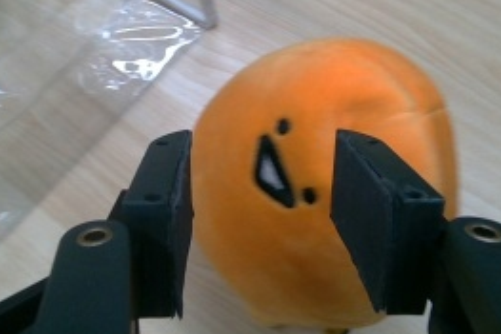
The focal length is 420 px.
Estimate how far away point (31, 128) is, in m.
0.28
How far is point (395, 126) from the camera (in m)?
0.13
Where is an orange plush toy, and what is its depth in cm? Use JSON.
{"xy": [324, 86], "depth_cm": 14.8}
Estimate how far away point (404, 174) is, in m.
0.08
